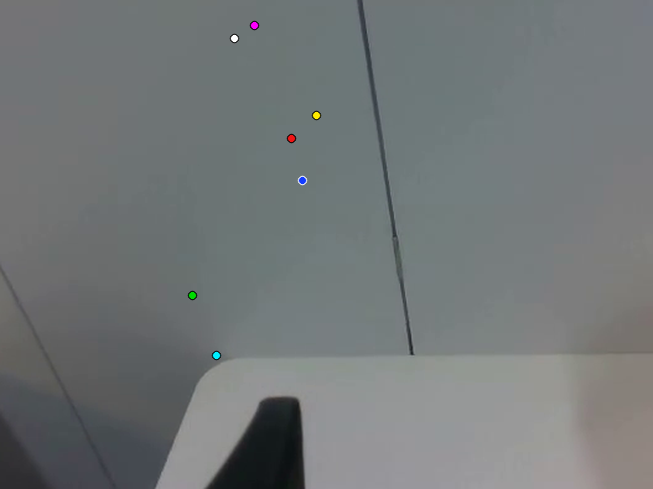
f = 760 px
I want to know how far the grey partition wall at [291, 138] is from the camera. 60.8 centimetres
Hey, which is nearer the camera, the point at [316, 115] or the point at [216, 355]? the point at [316, 115]
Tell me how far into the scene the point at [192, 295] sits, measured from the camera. 73.6 centimetres
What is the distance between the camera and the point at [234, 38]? 56.2 centimetres
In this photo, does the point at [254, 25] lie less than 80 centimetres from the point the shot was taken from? yes
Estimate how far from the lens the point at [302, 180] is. 63.2 centimetres
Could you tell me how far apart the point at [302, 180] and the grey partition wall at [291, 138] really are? 4.1 centimetres
